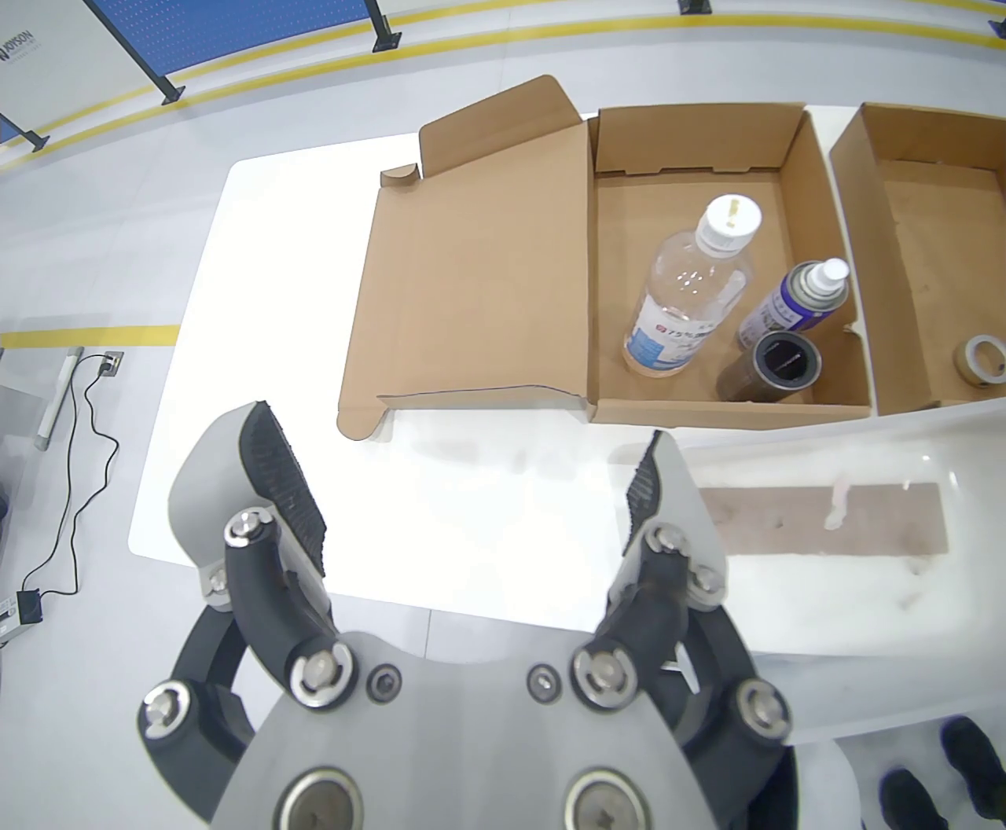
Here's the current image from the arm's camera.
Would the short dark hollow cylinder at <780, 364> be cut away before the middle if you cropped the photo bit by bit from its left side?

no

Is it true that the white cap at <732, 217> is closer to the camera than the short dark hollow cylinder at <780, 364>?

yes

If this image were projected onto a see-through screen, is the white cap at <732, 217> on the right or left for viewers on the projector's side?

right

